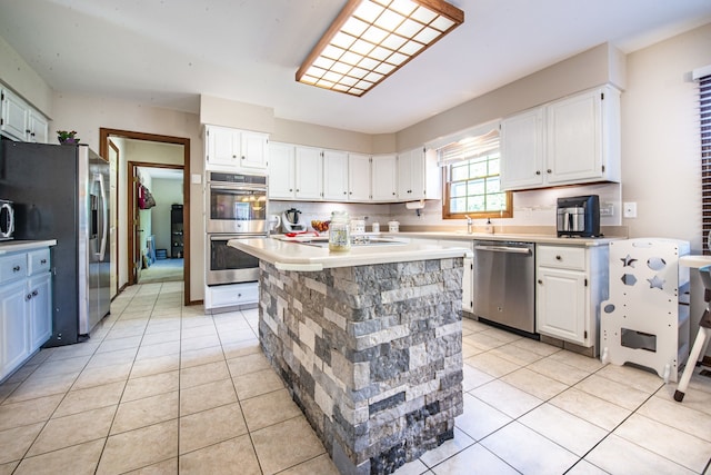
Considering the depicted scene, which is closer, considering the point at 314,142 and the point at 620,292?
the point at 620,292

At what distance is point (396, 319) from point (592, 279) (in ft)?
6.58

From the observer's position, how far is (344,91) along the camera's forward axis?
3.38 metres

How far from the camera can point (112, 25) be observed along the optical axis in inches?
92.7

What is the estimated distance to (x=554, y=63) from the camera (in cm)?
285

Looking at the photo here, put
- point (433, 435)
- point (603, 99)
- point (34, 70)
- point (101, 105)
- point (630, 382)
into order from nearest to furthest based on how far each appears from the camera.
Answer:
1. point (433, 435)
2. point (630, 382)
3. point (603, 99)
4. point (34, 70)
5. point (101, 105)

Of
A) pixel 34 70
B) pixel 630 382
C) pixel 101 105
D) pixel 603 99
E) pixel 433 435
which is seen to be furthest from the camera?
pixel 101 105

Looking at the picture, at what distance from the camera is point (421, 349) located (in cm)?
140

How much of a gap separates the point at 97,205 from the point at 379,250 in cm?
309

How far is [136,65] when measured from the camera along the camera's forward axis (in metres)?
2.92

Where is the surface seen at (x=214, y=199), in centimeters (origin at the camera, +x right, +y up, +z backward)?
(-166, 45, -365)

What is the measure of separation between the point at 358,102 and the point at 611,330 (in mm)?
3407

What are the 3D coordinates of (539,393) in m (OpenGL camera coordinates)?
(1.15, -0.97, -1.92)

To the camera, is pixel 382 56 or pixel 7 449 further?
pixel 382 56

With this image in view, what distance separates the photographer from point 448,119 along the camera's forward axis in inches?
159

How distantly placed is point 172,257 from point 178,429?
935 centimetres

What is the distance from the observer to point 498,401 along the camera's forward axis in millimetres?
1843

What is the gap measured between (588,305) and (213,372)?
2.89 metres

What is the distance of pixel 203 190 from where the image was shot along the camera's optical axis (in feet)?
12.8

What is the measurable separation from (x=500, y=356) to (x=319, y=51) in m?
2.88

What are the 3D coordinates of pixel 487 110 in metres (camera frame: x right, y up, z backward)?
(1.49, 1.44, -3.50)

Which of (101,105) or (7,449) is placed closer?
(7,449)

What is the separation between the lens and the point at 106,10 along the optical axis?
219 centimetres
